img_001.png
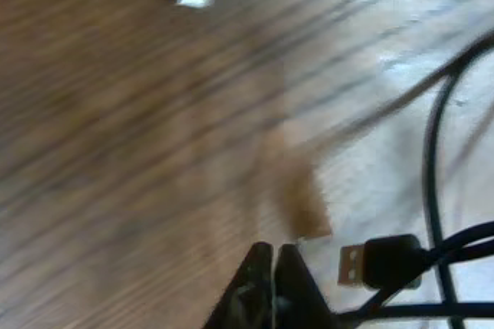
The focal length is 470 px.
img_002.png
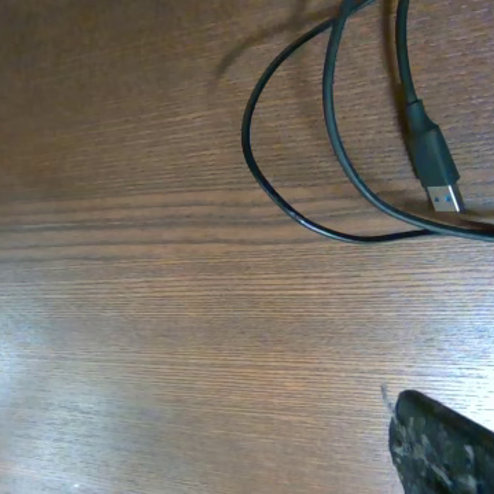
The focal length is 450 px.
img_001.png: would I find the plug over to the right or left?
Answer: Right
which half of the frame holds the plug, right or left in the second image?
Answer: Right
